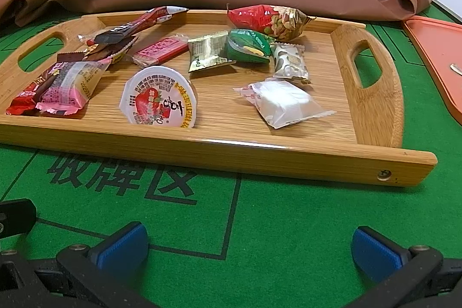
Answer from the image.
- need width of the green packet near [249, 46]
Report lengths in cm.
- 4.2 cm, roughly.
- Find the depth of the white packet near [282, 104]. Report lengths in cm.
- Its depth is about 20.4 cm.
